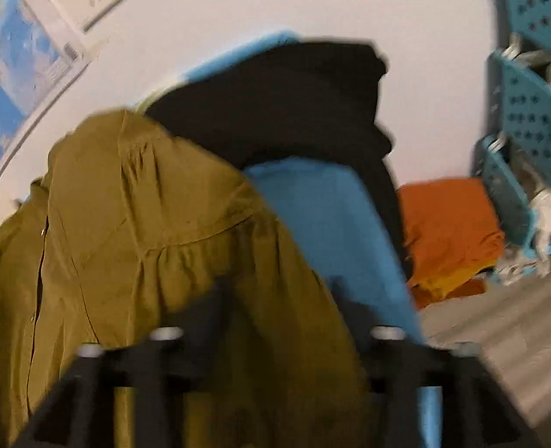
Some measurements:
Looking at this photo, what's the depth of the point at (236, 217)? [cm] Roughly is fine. 14 centimeters
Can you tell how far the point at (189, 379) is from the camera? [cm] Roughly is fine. 7 centimeters
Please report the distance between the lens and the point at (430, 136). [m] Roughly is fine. 0.45 meters
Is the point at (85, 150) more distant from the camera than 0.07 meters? yep
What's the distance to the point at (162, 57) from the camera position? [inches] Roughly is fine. 11 inches
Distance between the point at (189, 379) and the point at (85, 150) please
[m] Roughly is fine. 0.21 meters
